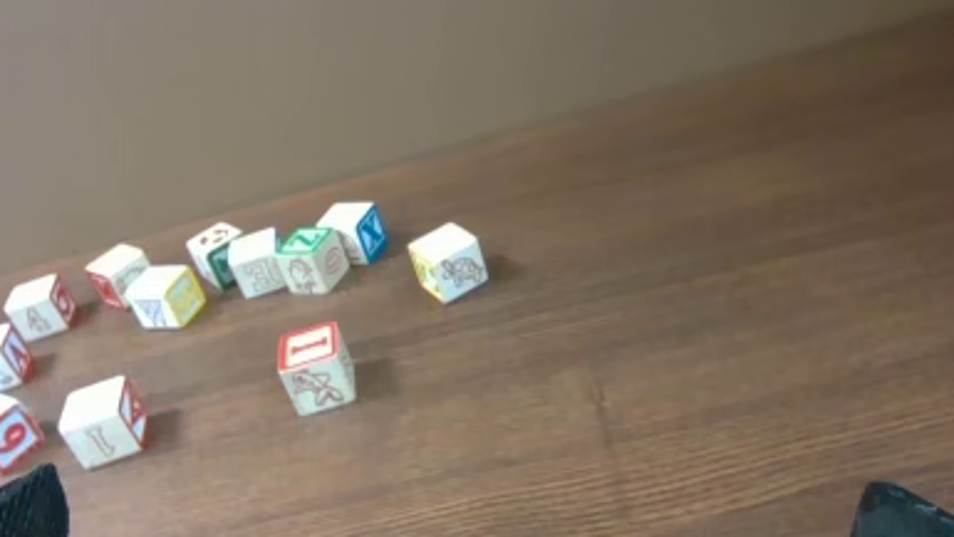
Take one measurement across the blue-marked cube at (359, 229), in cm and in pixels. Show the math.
Actual size ≈ 4.3 cm
Edge pixels: (336, 203), (380, 253)
Size in the image = √((380 - 336)² + (253 - 203)²) = 67 px
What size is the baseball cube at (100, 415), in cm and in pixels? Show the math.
Actual size ≈ 3.9 cm
Edge pixels: (90, 387), (117, 459)
Size in the image = √((117 - 90)² + (459 - 387)²) = 77 px
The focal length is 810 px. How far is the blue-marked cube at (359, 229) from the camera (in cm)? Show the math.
Distance from the camera = focal length × actual size / size in the image = 810 × 4.3 / 67 = 52.0 cm
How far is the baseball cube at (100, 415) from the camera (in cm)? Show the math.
Distance from the camera = focal length × actual size / size in the image = 810 × 3.9 / 77 = 41.0 cm
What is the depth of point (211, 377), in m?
0.45
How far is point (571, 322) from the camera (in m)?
0.41
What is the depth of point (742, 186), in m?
0.48
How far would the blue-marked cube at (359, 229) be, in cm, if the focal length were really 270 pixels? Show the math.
Distance from the camera = focal length × actual size / size in the image = 270 × 4.3 / 67 = 17.3 cm
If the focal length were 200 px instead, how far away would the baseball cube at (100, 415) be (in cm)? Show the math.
Distance from the camera = focal length × actual size / size in the image = 200 × 3.9 / 77 = 10.1 cm
